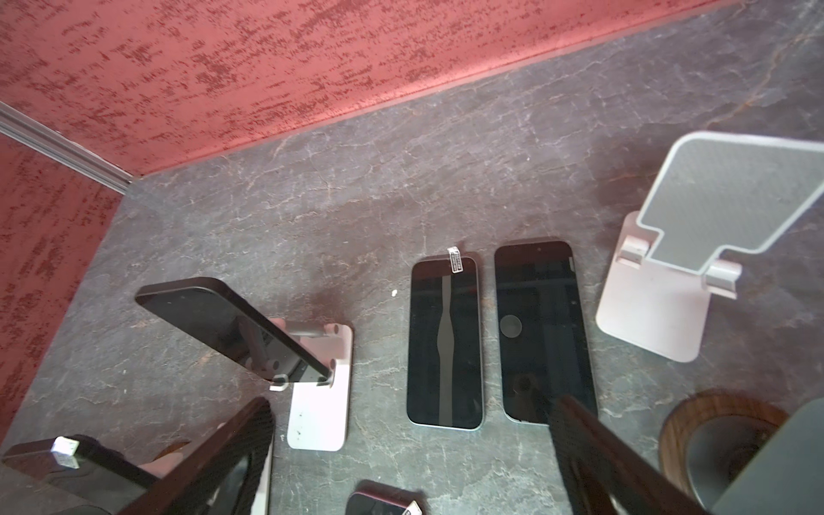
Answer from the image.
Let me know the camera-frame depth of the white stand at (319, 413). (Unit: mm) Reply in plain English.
The estimated depth of the white stand at (319, 413) from the camera is 291 mm.
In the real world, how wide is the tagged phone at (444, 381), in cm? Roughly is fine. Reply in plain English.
The tagged phone at (444, 381) has a width of 7 cm.
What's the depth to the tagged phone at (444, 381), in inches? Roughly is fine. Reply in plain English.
The tagged phone at (444, 381) is at a depth of 10 in.
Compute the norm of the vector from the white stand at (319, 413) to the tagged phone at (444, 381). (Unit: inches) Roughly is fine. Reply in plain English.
The segment joining the white stand at (319, 413) and the tagged phone at (444, 381) has a length of 5 in.
